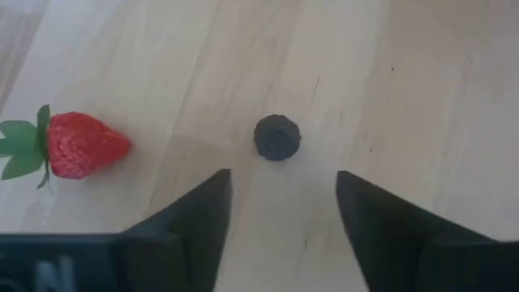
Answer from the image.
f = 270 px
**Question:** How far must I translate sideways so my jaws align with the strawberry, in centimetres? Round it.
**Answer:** 9 centimeters to the left

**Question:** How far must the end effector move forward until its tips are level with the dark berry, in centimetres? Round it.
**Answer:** 2 centimeters

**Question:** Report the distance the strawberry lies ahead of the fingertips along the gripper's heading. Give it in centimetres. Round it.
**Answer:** 1 centimeter

